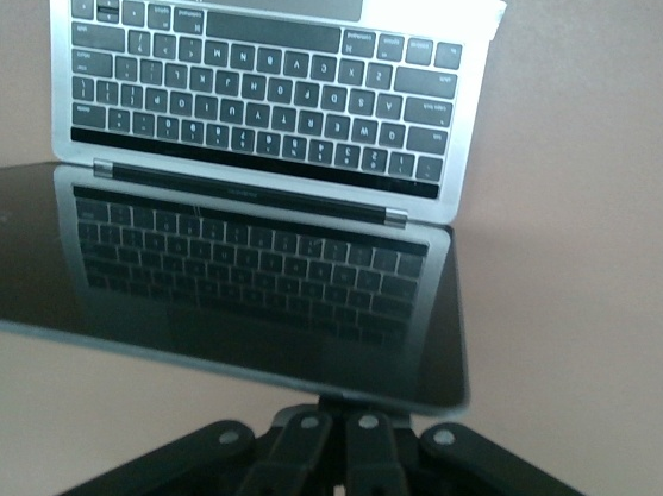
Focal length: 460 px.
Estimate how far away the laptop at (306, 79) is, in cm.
32.5
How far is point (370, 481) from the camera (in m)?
0.089
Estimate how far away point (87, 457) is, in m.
0.400
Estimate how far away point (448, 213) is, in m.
0.314
